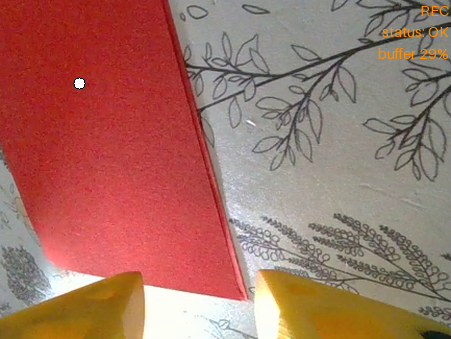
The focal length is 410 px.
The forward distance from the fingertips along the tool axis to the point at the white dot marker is 4.5 cm.
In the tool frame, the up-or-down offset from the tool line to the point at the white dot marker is 3.5 cm up.
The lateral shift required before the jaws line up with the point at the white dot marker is 3.5 cm left.
